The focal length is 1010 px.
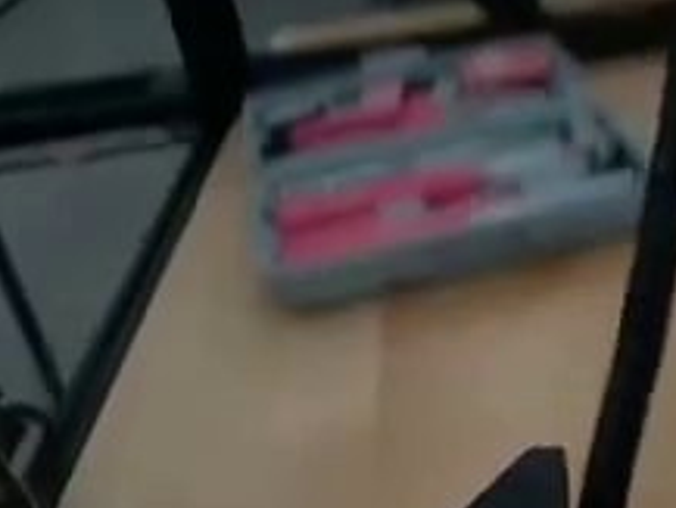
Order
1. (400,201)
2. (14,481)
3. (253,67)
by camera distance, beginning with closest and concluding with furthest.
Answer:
(14,481) → (400,201) → (253,67)

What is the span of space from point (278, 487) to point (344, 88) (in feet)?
1.19

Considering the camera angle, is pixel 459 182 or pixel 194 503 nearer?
pixel 194 503

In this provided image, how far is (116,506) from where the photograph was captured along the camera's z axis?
0.39 meters

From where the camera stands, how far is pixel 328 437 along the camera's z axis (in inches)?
15.59

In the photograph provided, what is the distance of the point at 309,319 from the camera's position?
476 millimetres

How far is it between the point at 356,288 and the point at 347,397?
0.07m

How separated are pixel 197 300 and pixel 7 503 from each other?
0.549ft

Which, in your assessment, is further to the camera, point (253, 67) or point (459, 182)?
point (253, 67)

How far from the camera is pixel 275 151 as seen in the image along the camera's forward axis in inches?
24.30

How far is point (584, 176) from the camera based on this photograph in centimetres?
49.8

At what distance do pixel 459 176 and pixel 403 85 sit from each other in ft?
0.51

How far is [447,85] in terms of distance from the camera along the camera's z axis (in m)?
0.65

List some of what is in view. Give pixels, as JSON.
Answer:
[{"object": "thin black cord", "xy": [655, 247]}]

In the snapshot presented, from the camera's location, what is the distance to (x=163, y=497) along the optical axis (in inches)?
15.29

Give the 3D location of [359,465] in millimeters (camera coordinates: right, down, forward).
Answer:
(9, 78, 377)

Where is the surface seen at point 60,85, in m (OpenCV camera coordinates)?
(-0.198, -0.123, 0.813)

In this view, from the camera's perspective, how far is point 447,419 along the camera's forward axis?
388 mm
